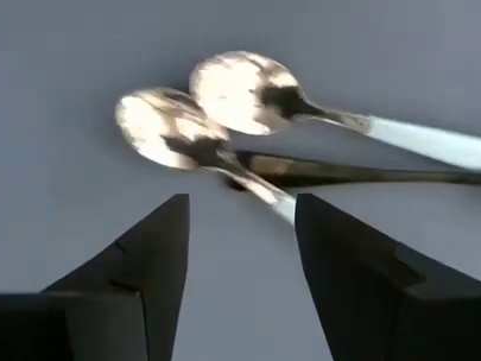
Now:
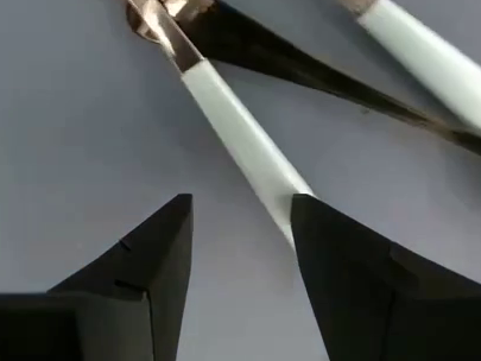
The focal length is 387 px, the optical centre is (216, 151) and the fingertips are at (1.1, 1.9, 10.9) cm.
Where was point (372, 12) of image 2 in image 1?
[371, 128]
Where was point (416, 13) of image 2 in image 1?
[398, 114]
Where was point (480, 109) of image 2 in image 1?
[463, 157]
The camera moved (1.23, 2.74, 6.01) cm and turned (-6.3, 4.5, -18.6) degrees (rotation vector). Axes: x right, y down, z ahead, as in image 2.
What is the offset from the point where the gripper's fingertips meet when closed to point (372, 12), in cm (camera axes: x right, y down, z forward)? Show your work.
Match in image 1: (371, 128)
Lens distortion: small
Without the rotation = (371, 128) rotated by (6.3, -4.5, 18.6) degrees = (344, 132)
Parallax in y = 132 - 12 = 120 px
Pixels from centre = 132 - 151 = -19 px
Depth = (focal length * move down - pixels from centre * move ahead) / parallax = (387 * 2.74 - (-19) * 6.01) / 120 = (1060.38 - (-114.19)) / 120 = 1174.57 / 120 = 9.8 cm
Right of the camera = (x - centre x) * depth / focal length = (372 - 216) * 9.8 / 387 = 4.0 cm
Down from the camera = (y - centre y) * depth / focal length = (12 - 151) * 9.8 / 387 = -3.5 cm
Offset = (right, down, depth) - fingertips = (4.0, -3.5, 9.8) - (1.1, 1.9, 10.9) = (2.9, -5.4, -1.1) cm
Between the fingers? no
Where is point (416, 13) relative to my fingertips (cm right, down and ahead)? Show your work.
Match in image 1: (398, 114)
Lens distortion: small
Without the rotation = (398, 114) rotated by (6.3, -4.5, 18.6) degrees = (373, 127)
Parallax in y = 127 - 13 = 114 px
Pixels from centre = 127 - 151 = -24 px
Depth = (focal length * move down - pixels from centre * move ahead) / parallax = (387 * 2.74 - (-24) * 6.01) / 114 = (1060.38 - (-144.24)) / 114 = 1204.62 / 114 = 10.6 cm
Right of the camera = (x - centre x) * depth / focal length = (416 - 216) * 10.6 / 387 = 5.5 cm
Down from the camera = (y - centre y) * depth / focal length = (13 - 151) * 10.6 / 387 = -3.8 cm
Offset = (right, down, depth) - fingertips = (5.5, -3.8, 10.6) - (1.1, 1.9, 10.9) = (4.4, -5.7, -0.3) cm
Between the fingers? no
